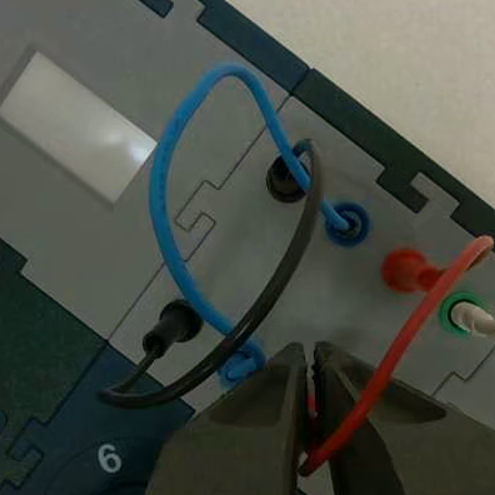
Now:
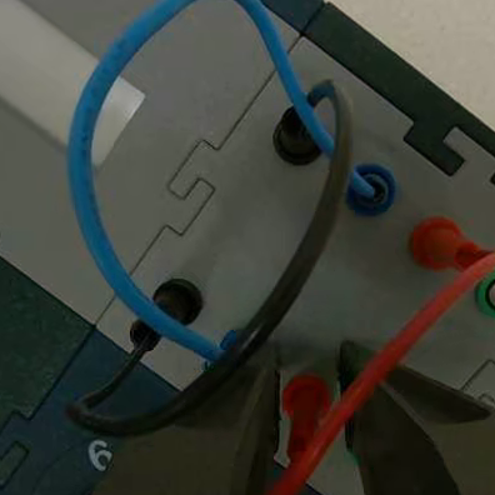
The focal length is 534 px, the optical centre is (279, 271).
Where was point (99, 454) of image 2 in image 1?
[107, 457]
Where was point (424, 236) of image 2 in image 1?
[394, 264]
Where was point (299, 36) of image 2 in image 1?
[288, 96]
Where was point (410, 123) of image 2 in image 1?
[382, 168]
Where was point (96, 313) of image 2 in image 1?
[109, 329]
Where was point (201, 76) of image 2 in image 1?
[205, 128]
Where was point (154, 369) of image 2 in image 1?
[159, 379]
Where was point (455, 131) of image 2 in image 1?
[420, 176]
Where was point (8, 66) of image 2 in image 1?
[40, 117]
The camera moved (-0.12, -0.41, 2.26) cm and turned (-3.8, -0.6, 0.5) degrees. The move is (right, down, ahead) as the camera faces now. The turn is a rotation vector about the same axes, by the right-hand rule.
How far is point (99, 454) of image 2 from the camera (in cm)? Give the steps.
Same point in image 1: (107, 457)
Lens distortion: small
Corrected for the turn = (107, 457) rotated by (3.8, 0.6, -0.5) degrees = (118, 419)
Disparity in y = 419 - 454 = -35 px
Pixels from centre = 419 - 271 = 148 px
Depth = (focal length * move down - pixels from centre * move ahead) / disparity = (534 * (-0.41) - 148 * 2.26) / (-35) = (-218.94 - 334.48) / (-35) = -553.42 / (-35) = 15.8 cm
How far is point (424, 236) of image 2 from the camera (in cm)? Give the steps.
Same point in image 1: (394, 264)
Lens distortion: small
Corrected for the turn = (394, 264) rotated by (3.8, 0.6, -0.5) degrees = (400, 227)
Disparity in x = 400 - 424 = -24 px
Pixels from centre = 400 - 279 = 121 px
Depth = (focal length * move right - pixels from centre * move ahead) / disparity = (534 * (-0.12) - 121 * 2.26) / (-24) = (-64.08 - 273.46) / (-24) = -337.54 / (-24) = 14.1 cm
